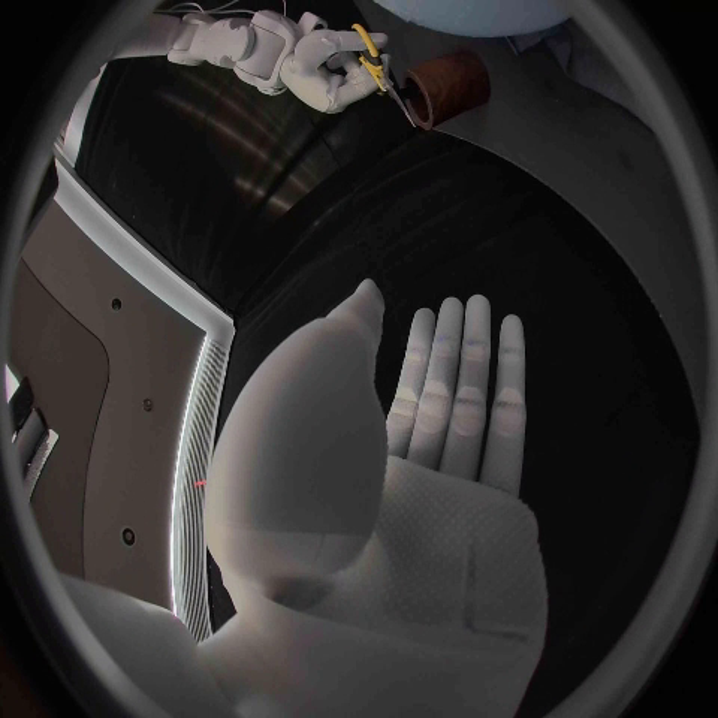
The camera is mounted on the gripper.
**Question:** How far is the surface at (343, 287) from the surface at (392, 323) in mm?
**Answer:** 305mm.

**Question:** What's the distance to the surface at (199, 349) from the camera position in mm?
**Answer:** 1160mm.

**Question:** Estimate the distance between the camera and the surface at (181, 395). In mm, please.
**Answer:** 1032mm.

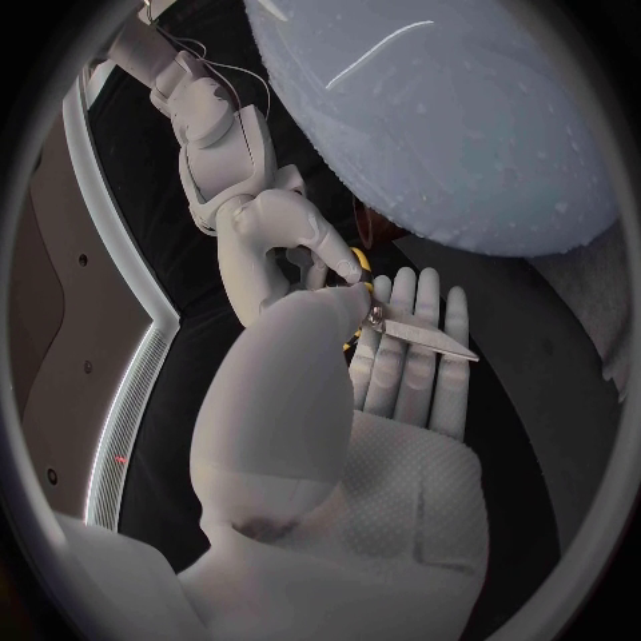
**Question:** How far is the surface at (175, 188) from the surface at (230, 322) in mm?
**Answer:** 739mm.

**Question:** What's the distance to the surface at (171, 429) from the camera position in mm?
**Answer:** 689mm.

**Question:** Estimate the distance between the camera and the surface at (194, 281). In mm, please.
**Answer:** 1102mm.

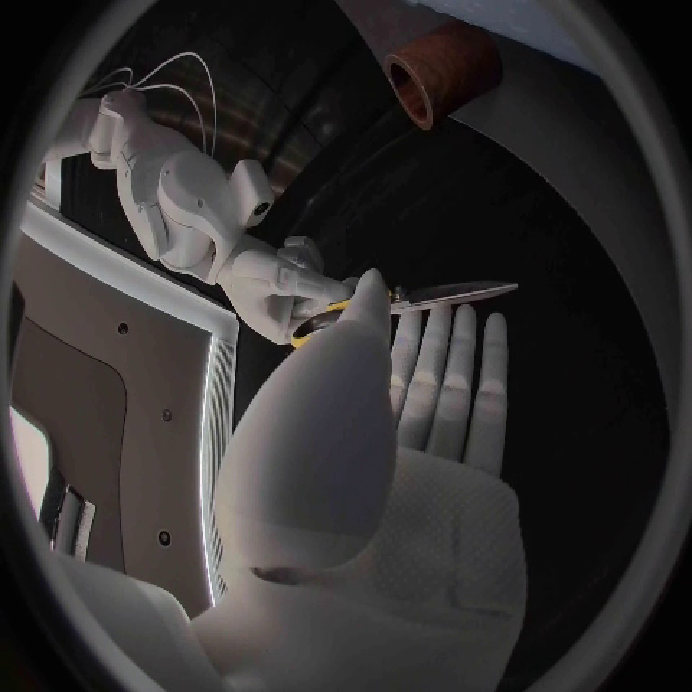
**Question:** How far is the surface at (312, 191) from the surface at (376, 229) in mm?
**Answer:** 490mm.

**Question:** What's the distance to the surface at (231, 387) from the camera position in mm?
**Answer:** 1303mm.

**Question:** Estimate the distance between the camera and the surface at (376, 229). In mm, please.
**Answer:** 739mm.

